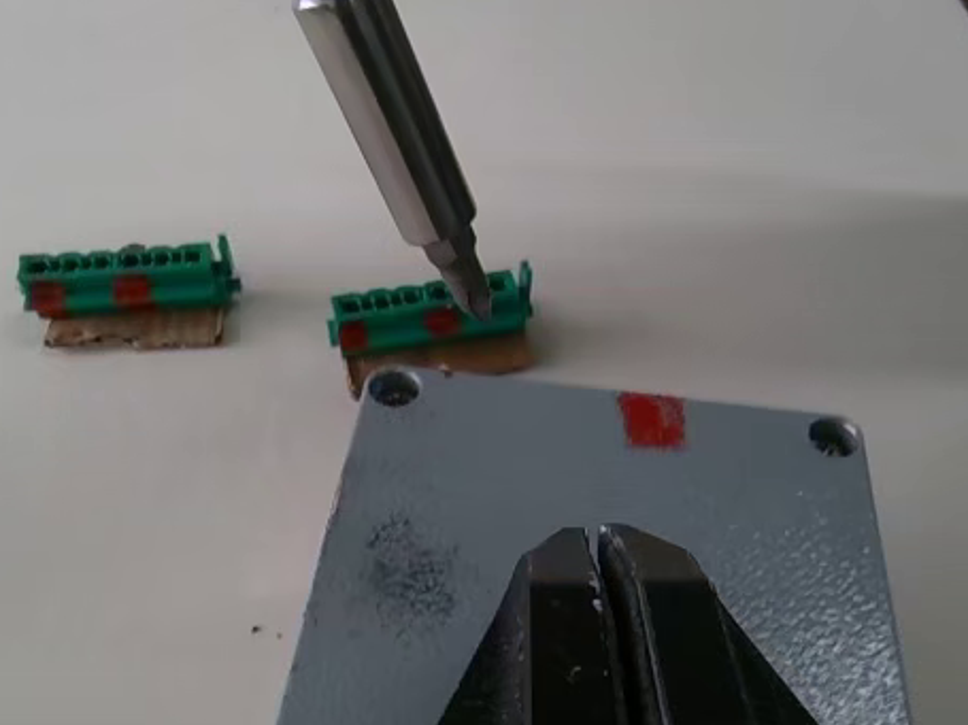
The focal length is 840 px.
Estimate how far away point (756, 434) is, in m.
0.131
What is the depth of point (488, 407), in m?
0.129
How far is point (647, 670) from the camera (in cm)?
6.9
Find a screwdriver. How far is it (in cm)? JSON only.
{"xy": [415, 183], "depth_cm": 12.1}
